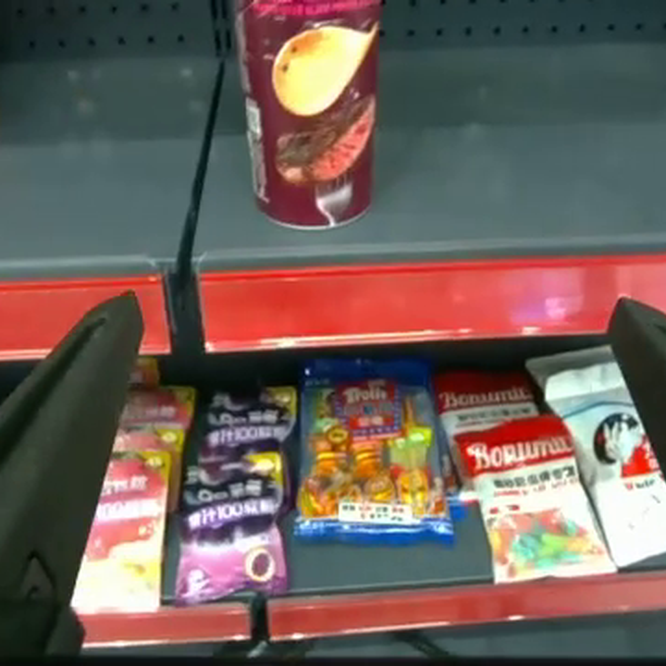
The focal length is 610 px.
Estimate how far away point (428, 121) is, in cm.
41.3
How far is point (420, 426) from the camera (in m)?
0.685
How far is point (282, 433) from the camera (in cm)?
69.3
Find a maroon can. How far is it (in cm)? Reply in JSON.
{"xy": [308, 39], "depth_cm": 25.4}
